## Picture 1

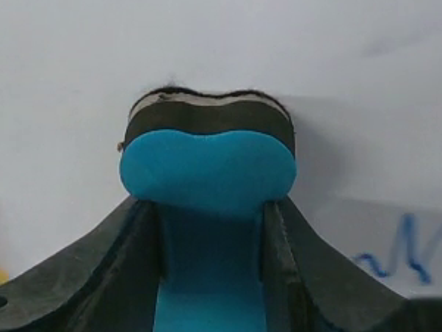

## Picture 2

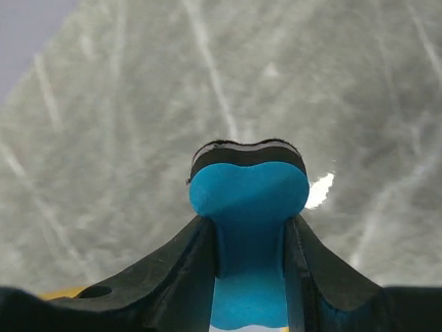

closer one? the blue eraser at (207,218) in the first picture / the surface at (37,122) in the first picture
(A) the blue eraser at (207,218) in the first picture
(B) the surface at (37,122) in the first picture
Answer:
(A) the blue eraser at (207,218) in the first picture
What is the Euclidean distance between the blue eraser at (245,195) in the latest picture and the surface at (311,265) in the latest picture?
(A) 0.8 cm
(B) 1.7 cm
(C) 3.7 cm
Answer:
(C) 3.7 cm
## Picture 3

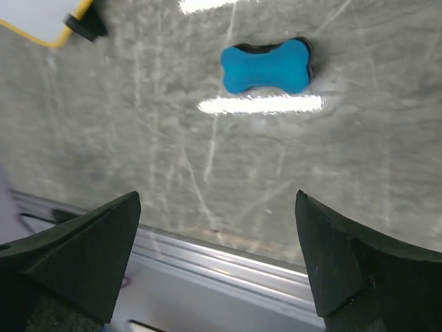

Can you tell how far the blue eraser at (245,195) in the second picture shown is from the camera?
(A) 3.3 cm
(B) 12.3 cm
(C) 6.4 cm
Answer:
(B) 12.3 cm
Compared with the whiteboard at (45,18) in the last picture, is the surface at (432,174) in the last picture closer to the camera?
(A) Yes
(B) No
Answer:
(A) Yes
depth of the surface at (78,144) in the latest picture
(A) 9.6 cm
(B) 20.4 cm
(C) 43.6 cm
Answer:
(C) 43.6 cm
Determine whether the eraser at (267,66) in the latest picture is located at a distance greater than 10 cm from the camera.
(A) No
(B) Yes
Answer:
(B) Yes
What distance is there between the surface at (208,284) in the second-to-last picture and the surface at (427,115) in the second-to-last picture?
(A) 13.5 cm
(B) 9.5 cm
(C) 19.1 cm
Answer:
(A) 13.5 cm
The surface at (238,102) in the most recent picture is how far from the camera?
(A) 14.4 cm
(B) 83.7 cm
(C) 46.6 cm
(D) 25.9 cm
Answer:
(D) 25.9 cm
